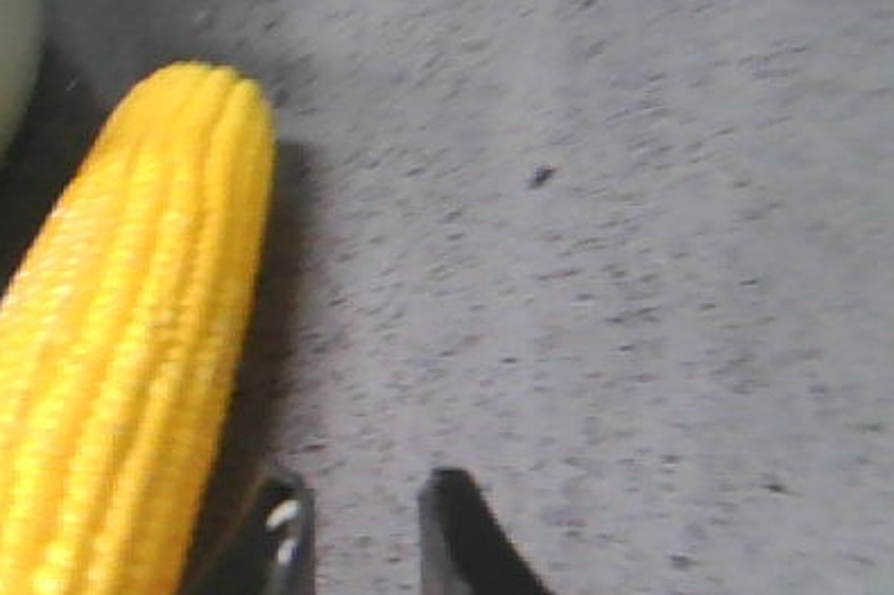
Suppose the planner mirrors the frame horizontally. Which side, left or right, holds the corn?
Right.

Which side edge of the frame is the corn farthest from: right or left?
Right.

